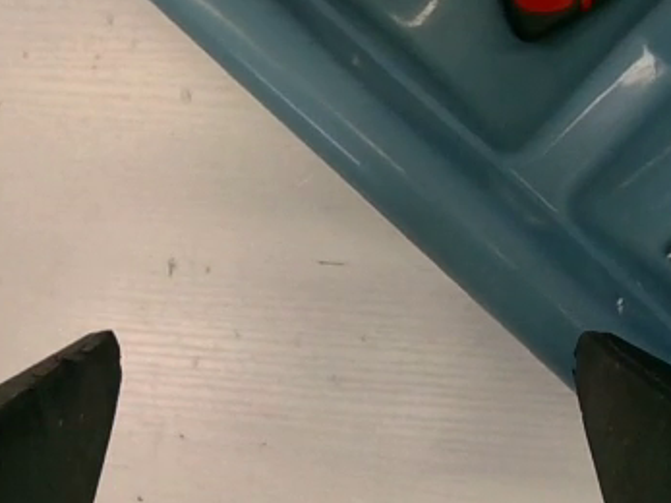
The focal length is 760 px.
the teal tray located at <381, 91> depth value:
187 millimetres
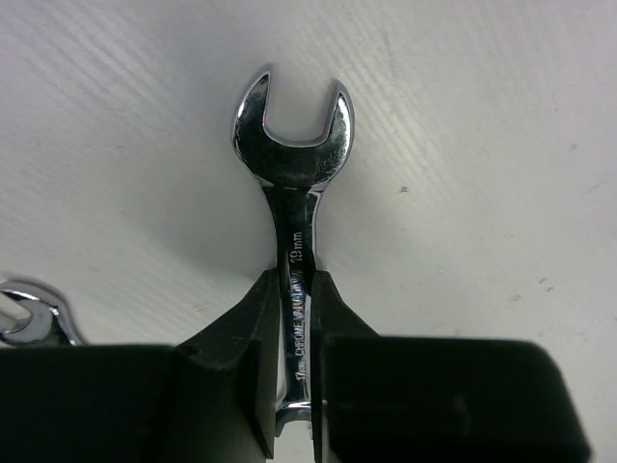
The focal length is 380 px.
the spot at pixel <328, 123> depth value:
118 millimetres
